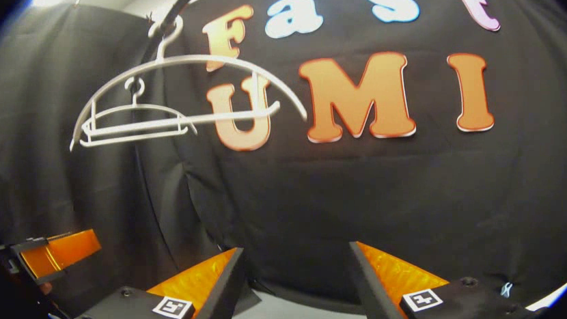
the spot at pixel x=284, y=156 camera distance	33.6 inches
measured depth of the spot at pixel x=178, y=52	38.0 inches
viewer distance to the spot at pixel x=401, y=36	22.9 inches
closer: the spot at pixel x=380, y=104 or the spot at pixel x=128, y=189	The spot at pixel x=380, y=104
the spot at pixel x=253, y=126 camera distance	34.6 inches
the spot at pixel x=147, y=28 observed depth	32.3 inches
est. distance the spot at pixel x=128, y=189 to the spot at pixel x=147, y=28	39.0 inches
